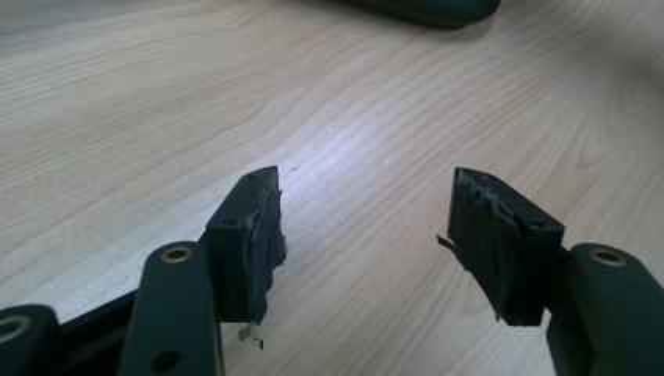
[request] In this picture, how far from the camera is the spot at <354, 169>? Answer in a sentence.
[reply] That's 16.0 centimeters.
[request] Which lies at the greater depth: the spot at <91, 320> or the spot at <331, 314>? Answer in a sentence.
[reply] It would be the spot at <331, 314>.
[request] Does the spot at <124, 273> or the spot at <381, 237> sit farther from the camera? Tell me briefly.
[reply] Farther: the spot at <381, 237>
